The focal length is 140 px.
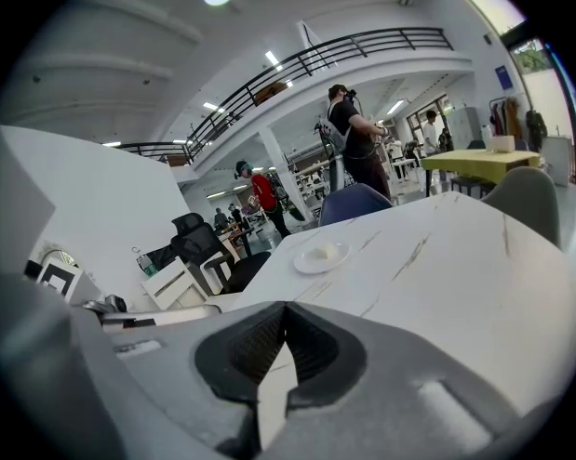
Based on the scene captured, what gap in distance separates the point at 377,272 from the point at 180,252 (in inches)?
47.72

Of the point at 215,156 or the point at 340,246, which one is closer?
the point at 340,246

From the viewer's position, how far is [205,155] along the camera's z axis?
9.551 ft

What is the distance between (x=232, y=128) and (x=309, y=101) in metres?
1.669

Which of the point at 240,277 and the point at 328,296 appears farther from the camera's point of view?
the point at 240,277

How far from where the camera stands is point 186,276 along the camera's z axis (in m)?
0.891

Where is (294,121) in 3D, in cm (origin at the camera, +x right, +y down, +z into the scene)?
(15.3, -245.6, 270.9)

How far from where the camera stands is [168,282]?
0.763m

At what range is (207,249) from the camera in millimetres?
1183

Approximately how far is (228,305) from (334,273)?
0.820 m

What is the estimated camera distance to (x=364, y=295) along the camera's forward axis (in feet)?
0.632

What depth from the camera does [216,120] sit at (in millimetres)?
2812

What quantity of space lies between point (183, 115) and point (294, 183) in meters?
4.553

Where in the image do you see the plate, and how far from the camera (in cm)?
[321,256], 34.2 cm

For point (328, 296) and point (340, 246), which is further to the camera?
point (340, 246)

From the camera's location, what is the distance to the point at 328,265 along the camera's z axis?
0.303m

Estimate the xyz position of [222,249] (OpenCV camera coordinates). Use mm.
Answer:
(-654, 197, 1331)

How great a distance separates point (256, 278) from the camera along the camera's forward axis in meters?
0.386
